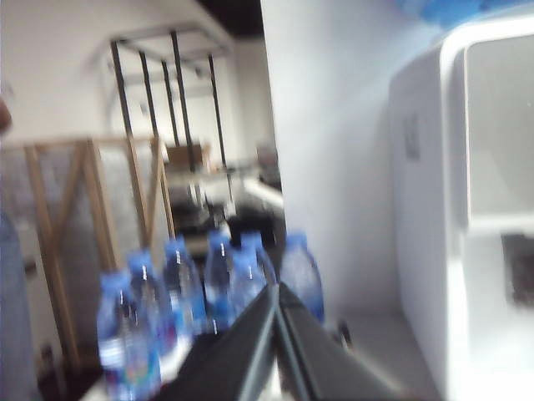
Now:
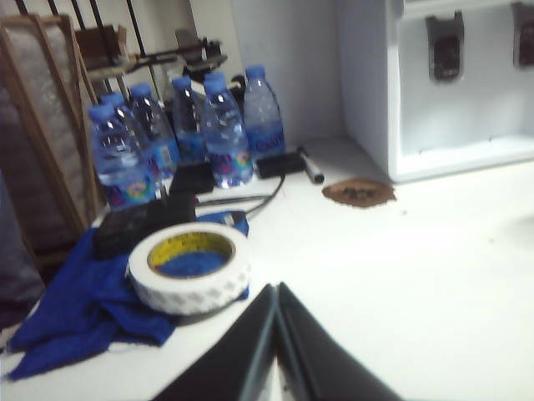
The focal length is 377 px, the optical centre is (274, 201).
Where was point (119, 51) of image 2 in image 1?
[202, 161]
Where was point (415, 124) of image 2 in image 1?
[488, 345]
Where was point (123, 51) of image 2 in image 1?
[205, 161]
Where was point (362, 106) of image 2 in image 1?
[418, 298]
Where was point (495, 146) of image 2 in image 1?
out of view
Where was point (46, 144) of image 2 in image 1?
[111, 251]
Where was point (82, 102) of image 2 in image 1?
[155, 210]
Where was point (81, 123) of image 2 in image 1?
[150, 228]
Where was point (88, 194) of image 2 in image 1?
hidden
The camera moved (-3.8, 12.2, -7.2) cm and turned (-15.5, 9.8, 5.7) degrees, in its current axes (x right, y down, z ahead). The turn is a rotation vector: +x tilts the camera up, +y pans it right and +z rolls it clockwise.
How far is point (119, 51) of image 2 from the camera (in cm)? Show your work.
Same point in image 1: (202, 161)
Lens distortion: small
Corrected for the turn = (202, 161) rotated by (15.5, -9.8, -5.7) degrees = (115, 59)
Disparity in y = 59 - 51 = 8 px, too small to triangulate
Depth ≈ 382.7 cm
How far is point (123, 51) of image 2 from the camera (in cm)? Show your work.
Same point in image 1: (205, 161)
Lens distortion: small
Corrected for the turn = (205, 161) rotated by (15.5, -9.8, -5.7) degrees = (118, 59)
Disparity in y = 59 - 51 = 8 px, too small to triangulate
Depth ≈ 386.4 cm
